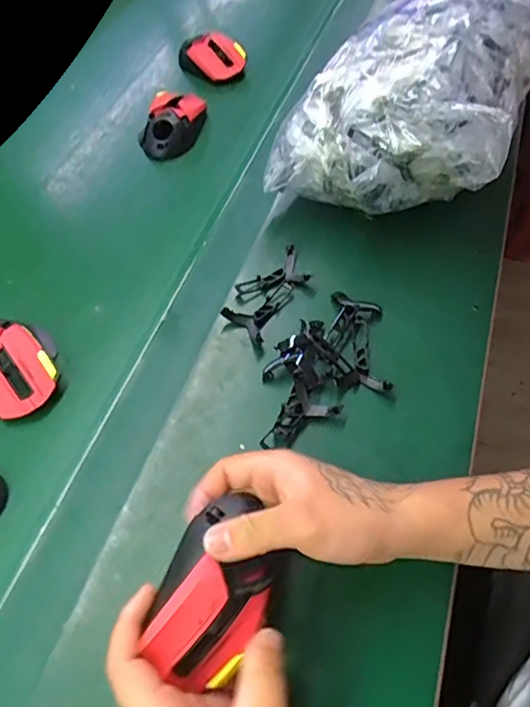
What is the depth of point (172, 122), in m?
0.692
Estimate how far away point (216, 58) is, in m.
0.766
